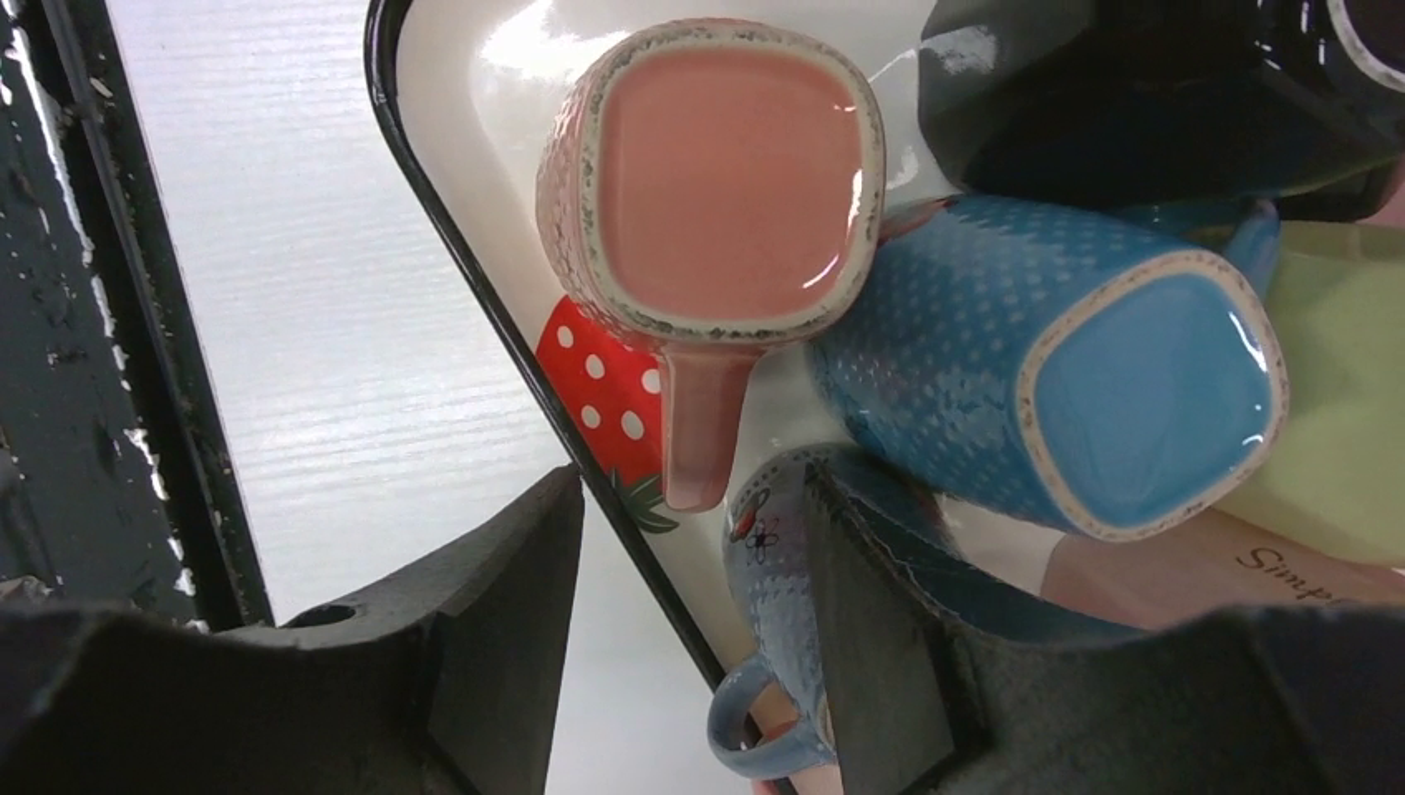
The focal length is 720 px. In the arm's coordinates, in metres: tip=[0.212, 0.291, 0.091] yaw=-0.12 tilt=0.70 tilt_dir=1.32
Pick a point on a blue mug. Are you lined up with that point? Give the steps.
Blue mug: pixel (762, 542)
Where the gripper would land, going straight down: (686, 465)
Error right in the image ~ 0.025 m
Error up in the image ~ -0.033 m
Image right, in the arm's axes = (cos(yaw), sin(yaw)) = (cos(-0.12), sin(-0.12)) = (0.993, -0.120)
Image up, in the arm's axes = (-sin(yaw), cos(yaw)) = (0.120, 0.993)
Move = error right * image right + error up * image up = 0.025 * (0.993, -0.120) + (-0.033) * (0.120, 0.993) = (0.021, -0.036) m
New position = tip + move = (0.212, 0.291) + (0.021, -0.036) = (0.233, 0.255) m
Length of the move = sqrt(0.021**2 + (-0.036)**2) = 0.042 m
Lined up (within 0.02 m)? 0.042 >= 0.02, so no
